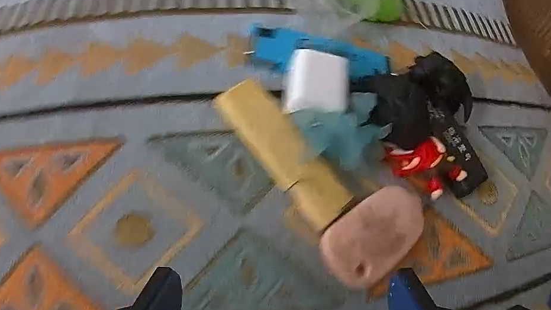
What would you say the width of the white block is? (in inches) -> To fit around the white block, the fingers should spread 1.3 inches.
would the yellow bar be more than 0.39 inches across
(Y/N) -> Y.
From the yellow bar at [285, 150], how far is the white block at [315, 82]? (in inches) -> As the crow flies, the yellow bar to the white block is 1.4 inches.
Determine the length of the yellow bar. (in inches) -> At full length, the yellow bar measures close to 3.1 inches.
